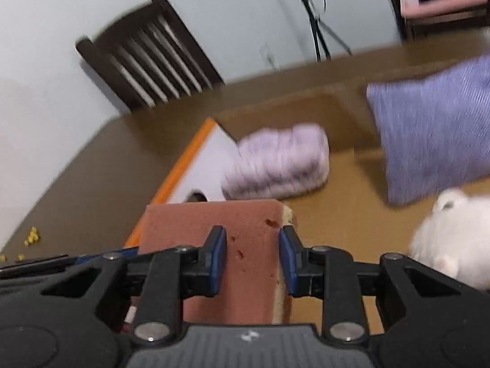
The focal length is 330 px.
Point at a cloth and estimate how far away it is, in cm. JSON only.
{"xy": [278, 165], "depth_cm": 28.3}
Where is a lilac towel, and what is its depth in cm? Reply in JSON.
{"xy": [457, 126], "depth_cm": 19.7}
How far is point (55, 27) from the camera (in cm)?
71.8
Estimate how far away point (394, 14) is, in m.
1.49
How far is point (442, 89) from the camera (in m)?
0.20
